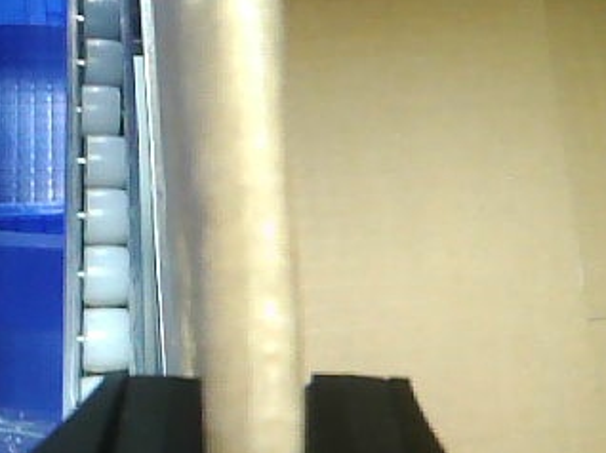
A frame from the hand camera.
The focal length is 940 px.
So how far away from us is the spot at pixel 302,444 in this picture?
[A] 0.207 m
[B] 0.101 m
[B]
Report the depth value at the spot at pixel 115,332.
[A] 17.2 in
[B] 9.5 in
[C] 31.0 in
[A]
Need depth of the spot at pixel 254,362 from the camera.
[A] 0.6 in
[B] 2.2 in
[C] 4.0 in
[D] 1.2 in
[C]
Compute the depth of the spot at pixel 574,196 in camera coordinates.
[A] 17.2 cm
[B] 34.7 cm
[B]
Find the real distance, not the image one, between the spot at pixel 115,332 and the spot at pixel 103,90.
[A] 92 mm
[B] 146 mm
[B]
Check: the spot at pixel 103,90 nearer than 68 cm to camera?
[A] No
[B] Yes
[B]
